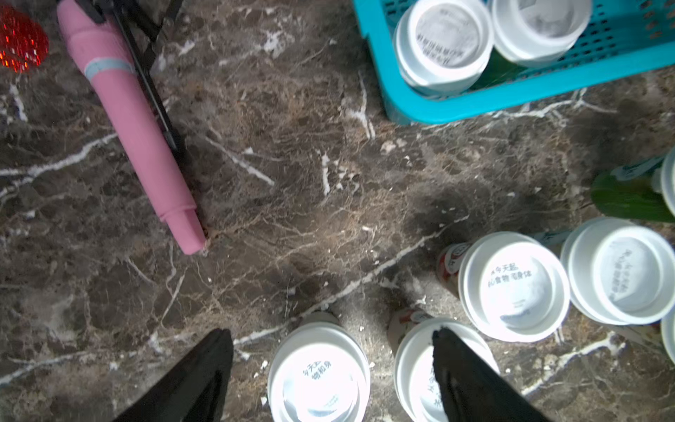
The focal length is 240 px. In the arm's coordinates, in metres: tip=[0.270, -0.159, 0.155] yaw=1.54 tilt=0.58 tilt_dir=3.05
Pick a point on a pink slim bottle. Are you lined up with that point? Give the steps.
Pink slim bottle: at (138, 128)
Where the gripper would land: (325, 275)
Error right in the picture ≈ -0.168 m
Error up in the picture ≈ 0.127 m
Picture right, in the arm's axes = (cos(yaw), sin(yaw)) = (cos(1.54), sin(1.54)) = (0.031, 1.000)
Picture up, in the arm's axes = (-sin(yaw), cos(yaw)) = (-1.000, 0.031)
Move = error right · picture right + error up · picture up = -0.168 · (0.031, 1.000) + 0.127 · (-1.000, 0.031) = (-0.132, -0.164) m
New position = tip + move = (0.270, -0.159) + (-0.132, -0.164) = (0.138, -0.323) m
Distance to move = √((-0.132)² + (-0.164)²) = 0.211 m
Lined up (within 0.02 m)? 0.211 ≥ 0.02, so no
